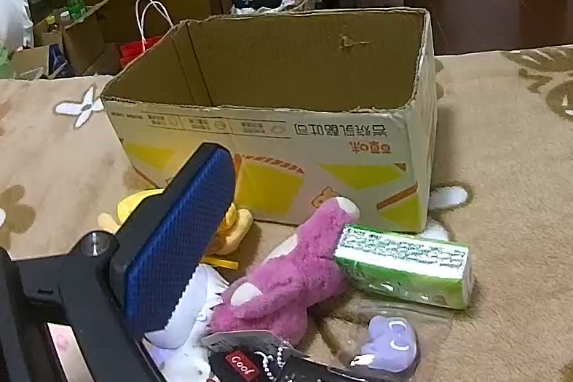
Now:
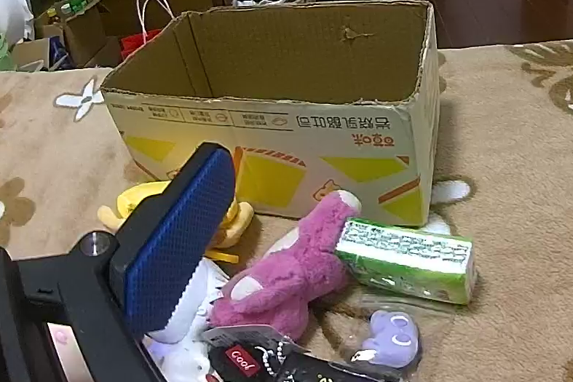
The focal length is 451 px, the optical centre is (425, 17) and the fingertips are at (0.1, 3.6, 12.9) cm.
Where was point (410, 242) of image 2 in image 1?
[407, 248]
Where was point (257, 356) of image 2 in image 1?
[257, 361]
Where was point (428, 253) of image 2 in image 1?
[425, 259]
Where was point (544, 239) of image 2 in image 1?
[540, 244]
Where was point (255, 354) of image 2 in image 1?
[255, 359]
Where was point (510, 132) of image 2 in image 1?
[507, 139]
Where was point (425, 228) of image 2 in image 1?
[423, 234]
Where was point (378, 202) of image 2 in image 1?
[376, 209]
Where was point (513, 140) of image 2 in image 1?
[510, 146]
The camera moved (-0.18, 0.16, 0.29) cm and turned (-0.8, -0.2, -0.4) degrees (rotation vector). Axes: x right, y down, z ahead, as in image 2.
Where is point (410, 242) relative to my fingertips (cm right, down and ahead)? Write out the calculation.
Same point in image 1: (407, 248)
Lens distortion: too large to triangulate
Estimated depth ≈ 22.1 cm
Right of the camera ≈ -0.8 cm
Down from the camera ≈ 12.1 cm
Offset = (right, down, depth) − fingertips = (-0.8, 12.1, 22.1) − (0.1, 3.6, 12.9) = (-0.9, 8.5, 9.2) cm
Is that point where the fingertips would close? no
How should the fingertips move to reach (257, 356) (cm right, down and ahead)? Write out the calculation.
Same point in image 1: (257, 361)
Lens distortion: too large to triangulate
Estimated depth ≈ 17.7 cm
Right of the camera ≈ -9.0 cm
Down from the camera ≈ 18.0 cm
Offset = (right, down, depth) − fingertips = (-9.0, 18.0, 17.7) − (0.1, 3.6, 12.9) = (-9.1, 14.4, 4.8) cm
Is that point where the fingertips would close? no
